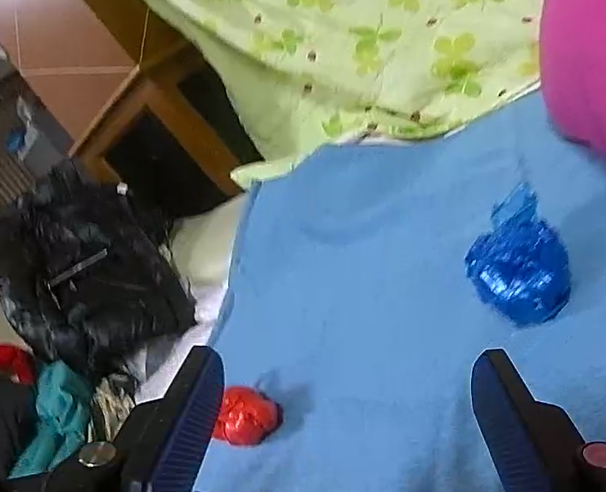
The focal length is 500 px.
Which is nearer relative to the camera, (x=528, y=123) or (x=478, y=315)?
(x=478, y=315)

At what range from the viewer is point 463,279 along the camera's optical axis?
0.44m

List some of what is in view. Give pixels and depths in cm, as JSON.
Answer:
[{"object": "blanket", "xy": [415, 462], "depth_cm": 32.0}, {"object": "blue bag", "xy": [518, 266], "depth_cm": 31.2}, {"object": "red bag", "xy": [246, 416], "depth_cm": 45.8}]

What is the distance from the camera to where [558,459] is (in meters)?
0.07

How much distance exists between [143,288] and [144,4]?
2.458ft

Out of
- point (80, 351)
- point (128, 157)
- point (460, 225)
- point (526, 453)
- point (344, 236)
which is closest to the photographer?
point (526, 453)

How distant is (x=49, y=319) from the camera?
0.86 m

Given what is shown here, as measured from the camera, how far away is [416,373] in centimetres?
39.4

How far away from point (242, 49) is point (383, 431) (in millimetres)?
894

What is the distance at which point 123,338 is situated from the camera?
2.782 feet

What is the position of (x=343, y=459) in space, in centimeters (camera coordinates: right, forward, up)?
(3.0, 37.4, -17.1)

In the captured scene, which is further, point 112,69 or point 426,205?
point 112,69

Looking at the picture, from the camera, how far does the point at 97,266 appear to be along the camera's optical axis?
0.99 meters

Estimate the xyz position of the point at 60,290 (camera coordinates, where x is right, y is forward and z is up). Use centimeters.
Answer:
(-48.1, 91.1, -9.2)

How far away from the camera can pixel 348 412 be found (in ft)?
1.37

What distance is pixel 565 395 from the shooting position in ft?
0.89

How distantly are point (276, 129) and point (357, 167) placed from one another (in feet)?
1.66

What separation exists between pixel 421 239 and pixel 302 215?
26.7 centimetres
